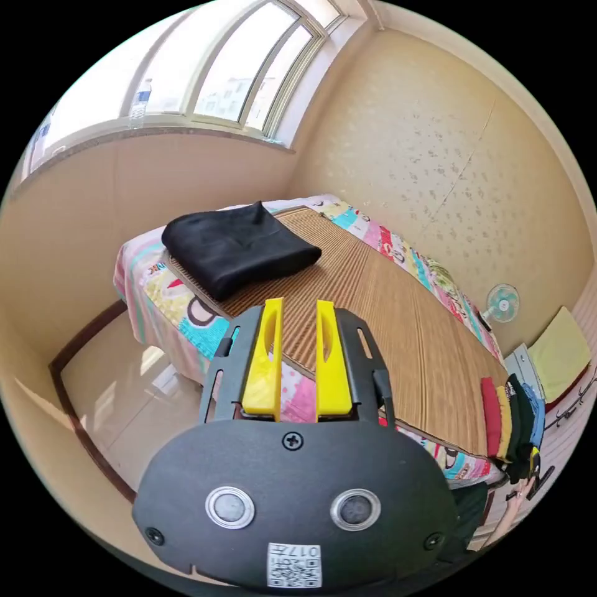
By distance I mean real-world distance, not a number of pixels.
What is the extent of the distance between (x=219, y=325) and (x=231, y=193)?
1.29 meters

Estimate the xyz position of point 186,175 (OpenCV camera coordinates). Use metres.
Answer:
(-0.684, -0.770, 0.730)

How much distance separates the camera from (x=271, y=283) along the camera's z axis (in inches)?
17.63

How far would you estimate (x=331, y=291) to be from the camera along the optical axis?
0.53 meters

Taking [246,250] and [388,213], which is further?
[388,213]

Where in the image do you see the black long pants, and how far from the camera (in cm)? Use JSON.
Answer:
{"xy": [236, 249], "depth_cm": 37.0}

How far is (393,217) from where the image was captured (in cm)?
150.2

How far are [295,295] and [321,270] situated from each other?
7.23 inches

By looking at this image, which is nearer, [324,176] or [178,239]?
[178,239]

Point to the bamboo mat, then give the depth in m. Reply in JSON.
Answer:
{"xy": [385, 311], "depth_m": 0.581}

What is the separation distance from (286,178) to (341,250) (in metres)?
1.41

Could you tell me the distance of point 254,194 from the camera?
4.513 ft

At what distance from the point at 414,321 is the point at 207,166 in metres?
1.42

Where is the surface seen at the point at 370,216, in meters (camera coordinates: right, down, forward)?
(0.703, -0.916, 1.602)

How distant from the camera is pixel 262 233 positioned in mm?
465

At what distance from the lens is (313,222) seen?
870mm

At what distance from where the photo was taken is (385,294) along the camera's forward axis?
0.66m

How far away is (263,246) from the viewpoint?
0.42 m

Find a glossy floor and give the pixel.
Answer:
(118, 398)

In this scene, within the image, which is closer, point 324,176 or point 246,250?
point 246,250
